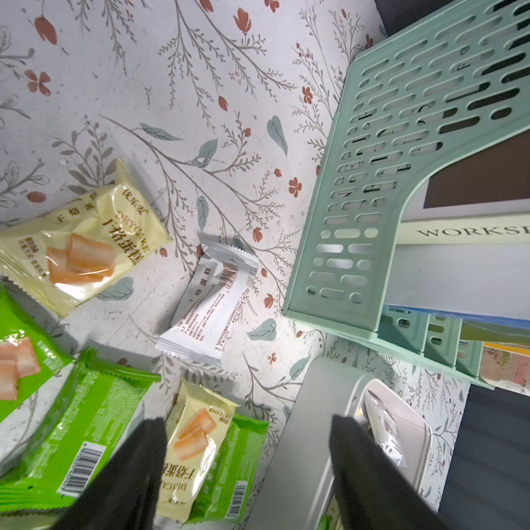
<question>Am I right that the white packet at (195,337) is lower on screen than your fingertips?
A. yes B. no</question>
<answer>B</answer>
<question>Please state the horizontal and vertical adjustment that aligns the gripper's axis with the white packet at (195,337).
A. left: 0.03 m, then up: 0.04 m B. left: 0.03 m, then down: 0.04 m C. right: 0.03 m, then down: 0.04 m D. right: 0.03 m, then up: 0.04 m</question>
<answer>B</answer>
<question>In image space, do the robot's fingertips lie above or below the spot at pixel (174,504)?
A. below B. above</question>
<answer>B</answer>
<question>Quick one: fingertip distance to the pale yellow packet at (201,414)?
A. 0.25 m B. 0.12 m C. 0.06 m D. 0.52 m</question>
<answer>B</answer>
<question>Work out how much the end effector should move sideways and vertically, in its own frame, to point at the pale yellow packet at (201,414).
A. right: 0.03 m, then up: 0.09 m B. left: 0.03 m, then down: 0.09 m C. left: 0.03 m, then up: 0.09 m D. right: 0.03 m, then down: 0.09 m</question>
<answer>B</answer>
